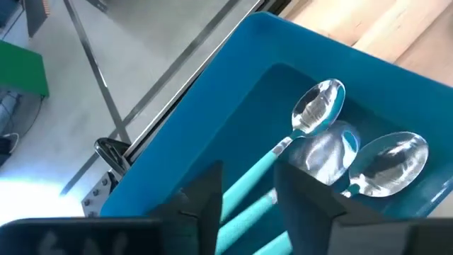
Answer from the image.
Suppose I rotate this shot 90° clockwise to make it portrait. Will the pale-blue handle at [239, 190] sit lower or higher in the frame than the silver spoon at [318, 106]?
Higher.

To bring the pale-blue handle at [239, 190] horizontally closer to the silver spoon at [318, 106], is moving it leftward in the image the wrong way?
Yes.

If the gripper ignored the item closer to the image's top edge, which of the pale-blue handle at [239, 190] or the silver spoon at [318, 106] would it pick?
The pale-blue handle.

